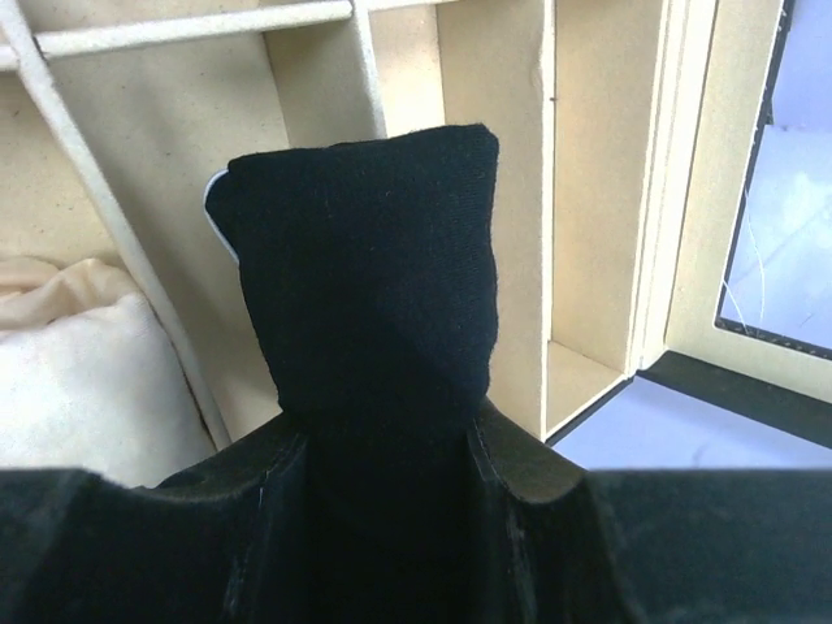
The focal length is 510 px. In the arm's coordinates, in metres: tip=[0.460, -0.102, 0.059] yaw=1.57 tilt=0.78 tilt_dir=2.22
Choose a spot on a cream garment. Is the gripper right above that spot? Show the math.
Cream garment: at (96, 399)
Spot straight below the gripper: (342, 343)
Error right in the picture ≈ -0.072 m
Error up in the picture ≈ 0.029 m, ignoring height (the point only appears below the landing spot because of the viewpoint)
Picture right, in the arm's axes = (cos(yaw), sin(yaw)) = (cos(1.57), sin(1.57)) = (0.001, 1.000)
Picture up, in the arm's axes = (-sin(yaw), cos(yaw)) = (-1.000, 0.001)
Move = error right · picture right + error up · picture up = -0.072 · (0.001, 1.000) + 0.029 · (-1.000, 0.001) = (-0.029, -0.072) m
New position = tip + move = (0.460, -0.102) + (-0.029, -0.072) = (0.431, -0.174) m
Distance to move = √((-0.029)² + (-0.072)²) = 0.078 m
Lined up (within 0.02 m)? 0.078 ≥ 0.02, so no
